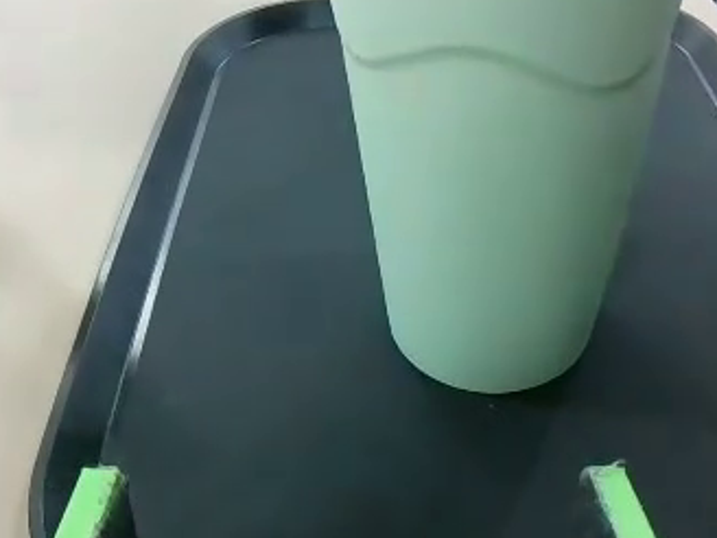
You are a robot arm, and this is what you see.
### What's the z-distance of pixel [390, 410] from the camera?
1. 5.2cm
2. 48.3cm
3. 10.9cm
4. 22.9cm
4.

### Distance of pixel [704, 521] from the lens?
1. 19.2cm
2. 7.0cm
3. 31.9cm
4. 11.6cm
1.

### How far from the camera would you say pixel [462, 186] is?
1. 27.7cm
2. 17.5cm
2.

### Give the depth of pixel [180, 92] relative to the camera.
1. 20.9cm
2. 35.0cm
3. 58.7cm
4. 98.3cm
2.

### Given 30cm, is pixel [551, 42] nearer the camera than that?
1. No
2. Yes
2.

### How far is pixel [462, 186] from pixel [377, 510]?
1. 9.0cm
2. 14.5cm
1.

